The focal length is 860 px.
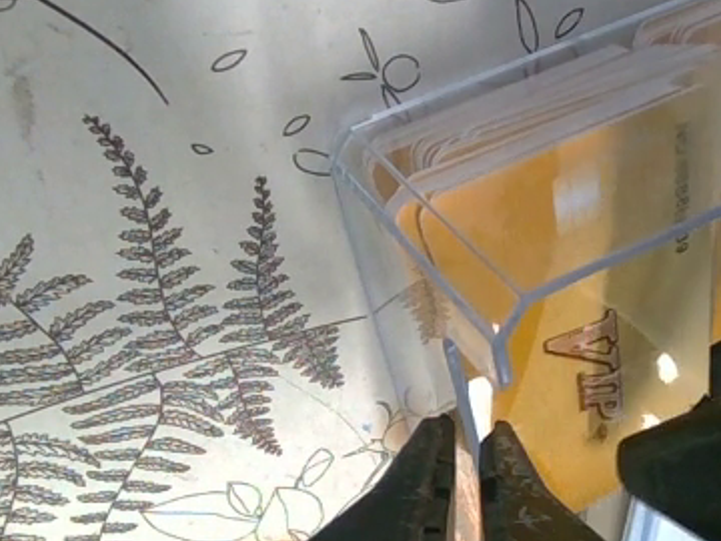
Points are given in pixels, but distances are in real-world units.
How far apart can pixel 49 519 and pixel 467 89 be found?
0.363 ft

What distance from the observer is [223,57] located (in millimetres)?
138

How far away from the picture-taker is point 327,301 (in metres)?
0.167

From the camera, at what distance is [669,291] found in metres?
0.165

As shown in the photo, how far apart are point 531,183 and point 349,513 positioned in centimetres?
6.5

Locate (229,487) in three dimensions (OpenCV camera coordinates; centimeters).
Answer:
(-2.6, 4.5, 18.0)

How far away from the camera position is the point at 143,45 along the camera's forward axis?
0.437 feet

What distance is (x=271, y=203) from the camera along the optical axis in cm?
15.3

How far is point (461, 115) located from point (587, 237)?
0.030 meters

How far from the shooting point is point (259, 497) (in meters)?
0.184

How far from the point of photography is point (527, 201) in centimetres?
13.9

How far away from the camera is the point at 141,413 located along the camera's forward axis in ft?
0.534

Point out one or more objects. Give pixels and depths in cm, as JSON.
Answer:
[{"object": "cards", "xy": [605, 239], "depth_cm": 15.0}]

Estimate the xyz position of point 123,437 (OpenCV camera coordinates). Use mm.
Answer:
(-43, 31, 164)

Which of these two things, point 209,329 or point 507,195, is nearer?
point 507,195

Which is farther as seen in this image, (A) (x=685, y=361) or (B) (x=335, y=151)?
(A) (x=685, y=361)

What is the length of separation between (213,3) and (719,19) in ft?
0.304
